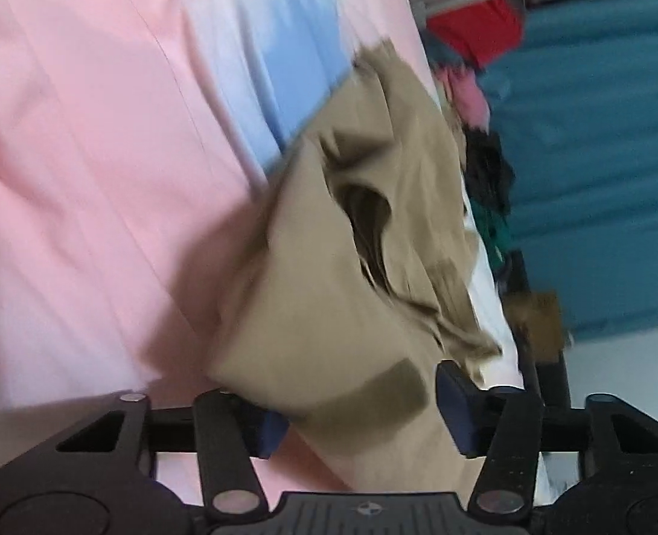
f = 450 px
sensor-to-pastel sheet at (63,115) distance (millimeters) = 112
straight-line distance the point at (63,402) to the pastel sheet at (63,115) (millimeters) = 81
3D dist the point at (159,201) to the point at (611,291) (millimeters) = 2123
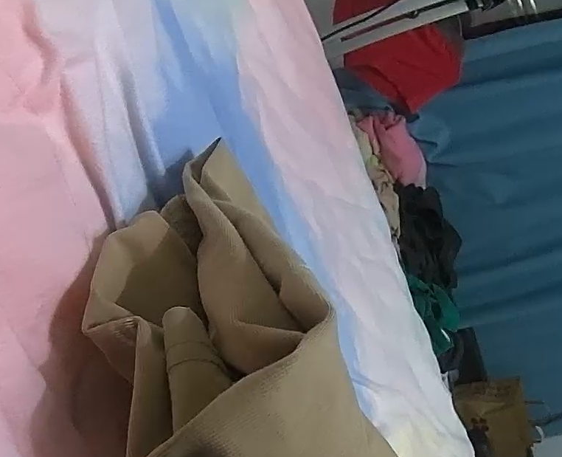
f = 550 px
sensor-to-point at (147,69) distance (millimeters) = 271
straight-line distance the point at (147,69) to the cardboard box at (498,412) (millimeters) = 1725
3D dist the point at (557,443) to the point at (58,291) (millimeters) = 2238
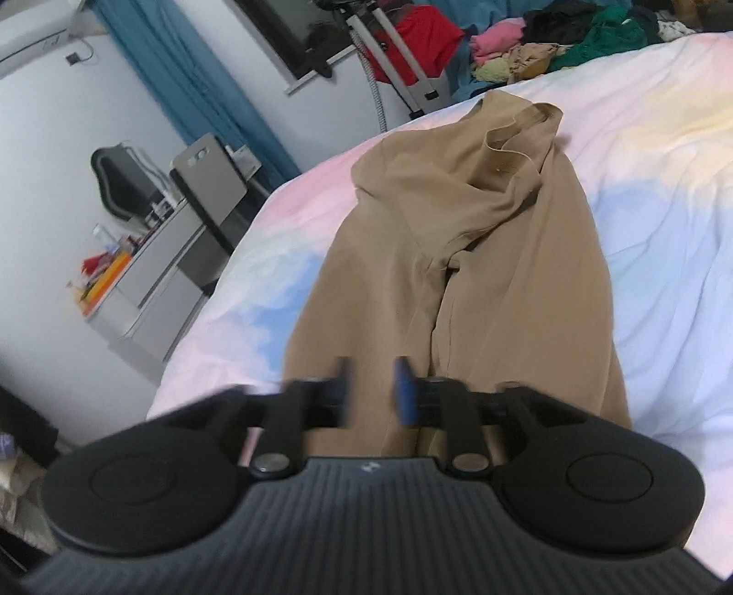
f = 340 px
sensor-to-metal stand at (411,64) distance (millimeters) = 1008
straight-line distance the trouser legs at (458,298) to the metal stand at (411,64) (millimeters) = 1113
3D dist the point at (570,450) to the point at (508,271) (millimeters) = 168
